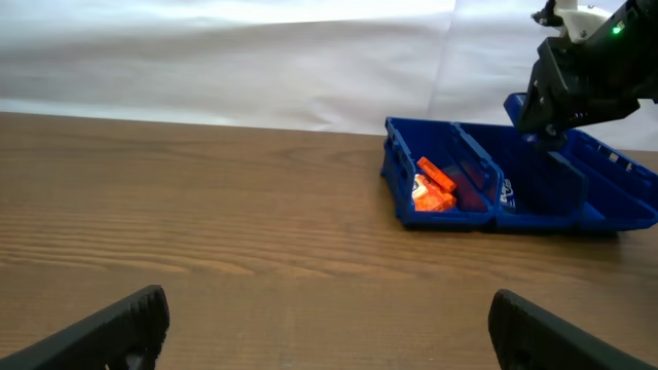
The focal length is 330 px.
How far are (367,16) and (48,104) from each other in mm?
567

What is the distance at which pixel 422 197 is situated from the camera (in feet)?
1.330

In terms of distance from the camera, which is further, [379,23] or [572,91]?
[379,23]

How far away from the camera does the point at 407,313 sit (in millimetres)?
294

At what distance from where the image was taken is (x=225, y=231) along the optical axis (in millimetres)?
368

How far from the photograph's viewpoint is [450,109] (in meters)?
0.585

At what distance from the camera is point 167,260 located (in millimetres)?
324

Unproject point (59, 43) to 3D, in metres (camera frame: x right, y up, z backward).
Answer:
(-0.422, 0.229, -0.531)

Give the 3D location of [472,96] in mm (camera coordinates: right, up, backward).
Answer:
(260, 155, -573)

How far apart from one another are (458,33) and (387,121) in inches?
8.09

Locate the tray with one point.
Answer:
(514, 195)

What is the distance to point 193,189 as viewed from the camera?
43.0 cm

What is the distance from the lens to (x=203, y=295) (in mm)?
293

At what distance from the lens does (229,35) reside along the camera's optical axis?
1.720ft

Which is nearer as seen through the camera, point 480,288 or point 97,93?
point 480,288

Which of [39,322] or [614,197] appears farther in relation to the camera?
[614,197]

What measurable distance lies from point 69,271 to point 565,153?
636mm

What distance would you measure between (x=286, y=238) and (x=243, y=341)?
0.126m
